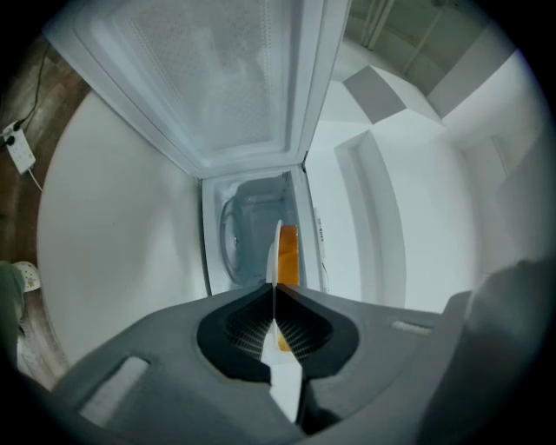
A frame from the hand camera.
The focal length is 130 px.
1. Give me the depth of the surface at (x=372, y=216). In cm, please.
60.1
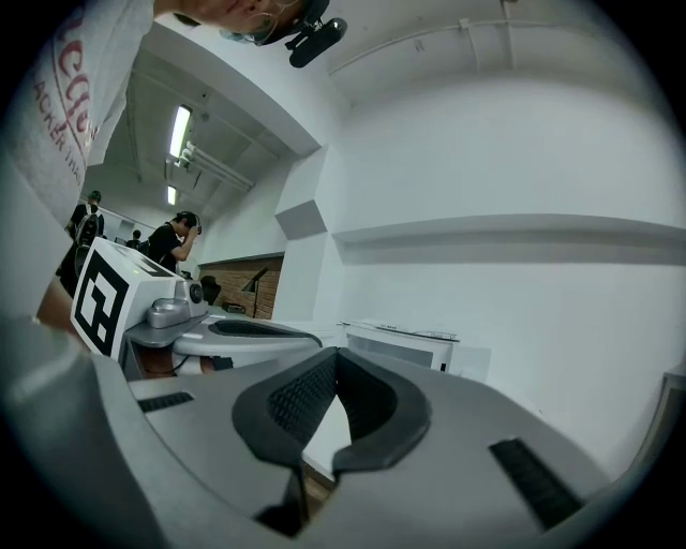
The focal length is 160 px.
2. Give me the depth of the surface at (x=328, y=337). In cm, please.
47.2
